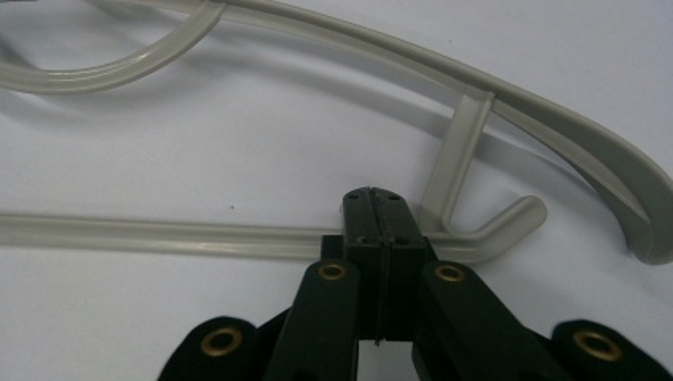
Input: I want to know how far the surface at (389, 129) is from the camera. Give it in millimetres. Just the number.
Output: 138
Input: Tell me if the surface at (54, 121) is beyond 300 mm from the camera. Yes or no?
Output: No
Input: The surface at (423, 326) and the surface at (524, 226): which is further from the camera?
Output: surface at (524, 226)
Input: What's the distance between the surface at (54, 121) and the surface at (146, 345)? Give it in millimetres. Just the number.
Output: 110
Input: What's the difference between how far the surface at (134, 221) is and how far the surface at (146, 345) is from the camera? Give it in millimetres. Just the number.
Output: 34
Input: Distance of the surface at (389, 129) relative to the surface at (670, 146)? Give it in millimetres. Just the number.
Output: 105
